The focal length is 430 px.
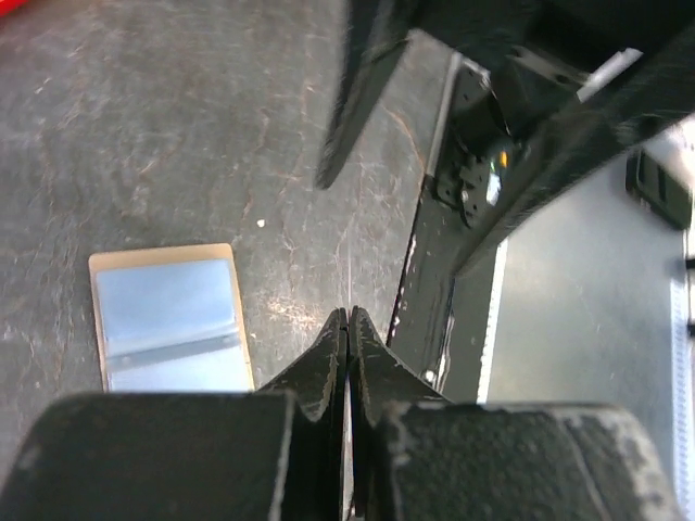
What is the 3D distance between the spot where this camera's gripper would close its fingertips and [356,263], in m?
0.267

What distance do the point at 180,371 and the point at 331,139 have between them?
241mm

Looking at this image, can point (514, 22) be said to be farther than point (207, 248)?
No

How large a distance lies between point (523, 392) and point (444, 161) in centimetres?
27.4

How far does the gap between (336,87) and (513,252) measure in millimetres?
279

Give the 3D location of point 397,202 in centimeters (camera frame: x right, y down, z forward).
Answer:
(4.7, -6.3, 45.5)

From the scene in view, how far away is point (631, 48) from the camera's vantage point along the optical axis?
0.122 meters

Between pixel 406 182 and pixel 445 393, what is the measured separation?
0.224 metres

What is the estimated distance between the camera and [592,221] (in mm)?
601

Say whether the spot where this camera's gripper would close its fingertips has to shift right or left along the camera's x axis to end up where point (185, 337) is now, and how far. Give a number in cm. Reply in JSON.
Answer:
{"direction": "left", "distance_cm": 12.7}

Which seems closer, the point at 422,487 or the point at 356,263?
the point at 422,487

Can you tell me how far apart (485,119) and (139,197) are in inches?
13.92

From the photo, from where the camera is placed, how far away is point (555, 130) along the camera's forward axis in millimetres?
141

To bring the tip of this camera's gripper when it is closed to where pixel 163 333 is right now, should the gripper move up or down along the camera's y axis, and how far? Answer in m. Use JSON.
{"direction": "down", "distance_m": 0.034}

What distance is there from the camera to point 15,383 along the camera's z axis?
27.7 centimetres

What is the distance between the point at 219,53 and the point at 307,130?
10.7 cm

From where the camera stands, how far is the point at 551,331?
0.512 metres

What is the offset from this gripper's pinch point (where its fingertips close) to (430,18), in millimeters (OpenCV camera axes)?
(32, -115, 16)

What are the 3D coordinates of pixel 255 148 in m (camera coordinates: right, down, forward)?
(-0.091, -0.105, 0.393)

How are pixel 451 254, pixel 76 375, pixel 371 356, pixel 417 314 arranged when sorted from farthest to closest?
pixel 451 254
pixel 417 314
pixel 76 375
pixel 371 356

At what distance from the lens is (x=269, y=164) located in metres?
0.396

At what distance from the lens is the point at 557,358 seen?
507 mm

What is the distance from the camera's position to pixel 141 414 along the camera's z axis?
3.4 centimetres

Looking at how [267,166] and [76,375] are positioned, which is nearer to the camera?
[76,375]

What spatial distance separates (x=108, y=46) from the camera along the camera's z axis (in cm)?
35.1

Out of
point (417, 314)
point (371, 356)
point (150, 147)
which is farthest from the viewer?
point (417, 314)

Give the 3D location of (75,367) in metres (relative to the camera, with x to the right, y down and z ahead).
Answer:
(-0.194, 0.074, 0.294)
